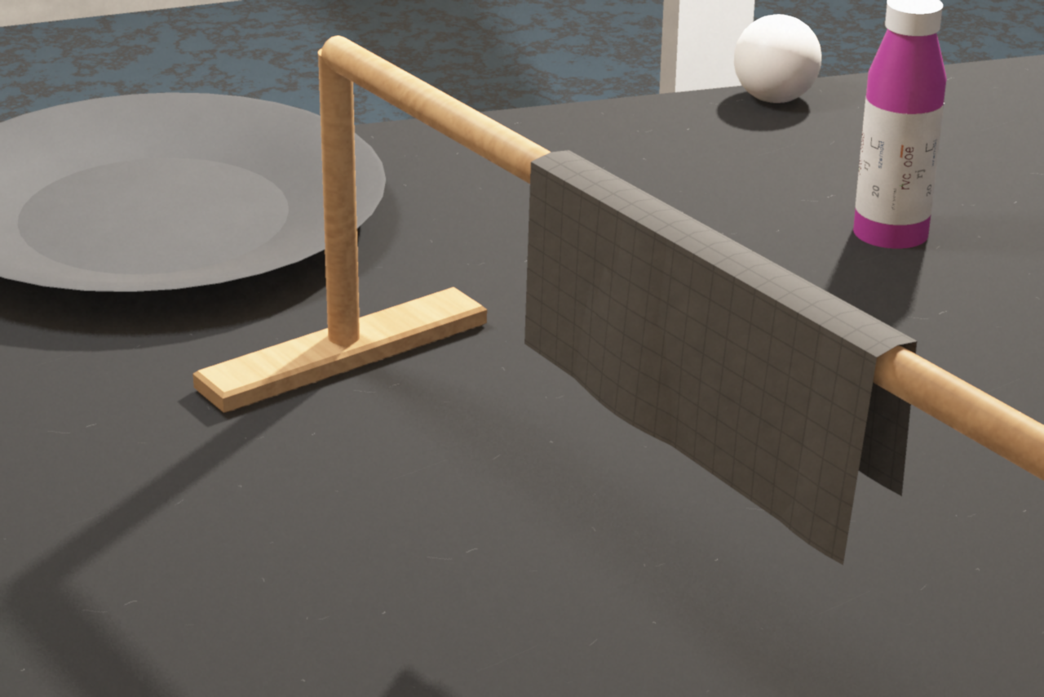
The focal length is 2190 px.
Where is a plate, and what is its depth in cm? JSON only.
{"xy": [165, 191], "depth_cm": 129.7}
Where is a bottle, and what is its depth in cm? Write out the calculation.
Position in the image: (901, 128)
Edges: (864, 119), (940, 126)
Apparent size = sqrt((940 - 864)^2 + (126 - 119)^2) = 76 px
Actual size ≈ 4.2 cm
Distance from the camera = focal length * actual size / apparent size = 2190 * 4.2 / 76 = 121.0 cm
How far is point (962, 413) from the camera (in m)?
0.757
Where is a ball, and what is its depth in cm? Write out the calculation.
Position in the image: (777, 59)
Edges: (777, 15), (777, 102)
Apparent size = 102 - 15 = 87 px
Actual size ≈ 5.6 cm
Distance from the camera = focal length * actual size / apparent size = 2190 * 5.6 / 87 = 141.0 cm
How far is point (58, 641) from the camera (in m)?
0.919
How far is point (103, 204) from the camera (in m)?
1.280
